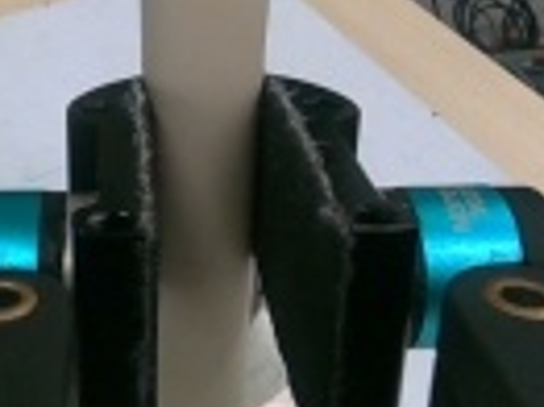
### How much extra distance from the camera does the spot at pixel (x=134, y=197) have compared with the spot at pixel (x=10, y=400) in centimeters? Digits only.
2.3

